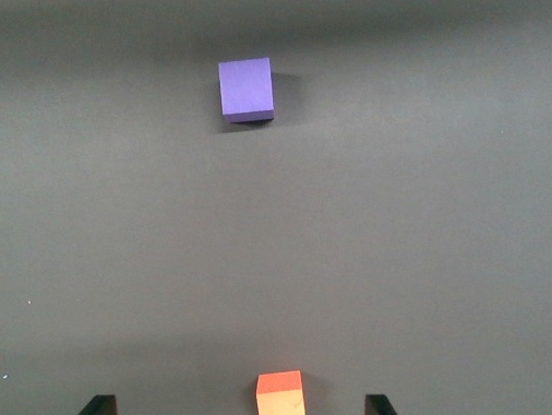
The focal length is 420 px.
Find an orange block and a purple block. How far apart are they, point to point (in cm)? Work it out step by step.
Orange block: pixel (280, 390), depth ≈ 56.1 cm
Purple block: pixel (243, 79), depth ≈ 49.9 cm
Offset across the image ≈ 39.0 cm
Depth offset = 56.1 − 49.9 = 6.2 cm
Total distance = √(offset across the image² + depth offset²) = √(39.0² + 6.2²) = 39.5 cm
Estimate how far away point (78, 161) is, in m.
0.58
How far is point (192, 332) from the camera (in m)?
0.61
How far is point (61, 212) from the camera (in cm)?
59.3
